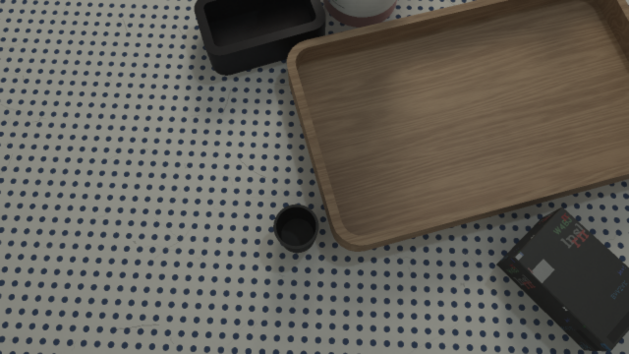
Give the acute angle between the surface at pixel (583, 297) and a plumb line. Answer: 90°
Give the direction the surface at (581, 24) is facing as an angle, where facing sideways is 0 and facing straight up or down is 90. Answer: 90°
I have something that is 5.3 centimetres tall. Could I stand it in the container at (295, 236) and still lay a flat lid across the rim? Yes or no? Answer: no
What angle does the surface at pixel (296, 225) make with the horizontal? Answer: 0°
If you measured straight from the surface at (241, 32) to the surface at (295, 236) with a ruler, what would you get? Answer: 18.5 centimetres
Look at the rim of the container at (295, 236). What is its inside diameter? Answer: 2.9 centimetres
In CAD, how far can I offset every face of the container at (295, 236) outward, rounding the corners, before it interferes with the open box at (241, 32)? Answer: 13.5 centimetres
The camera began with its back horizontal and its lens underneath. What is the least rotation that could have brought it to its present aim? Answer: 18°
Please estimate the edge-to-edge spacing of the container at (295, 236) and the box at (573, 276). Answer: 13.6 centimetres
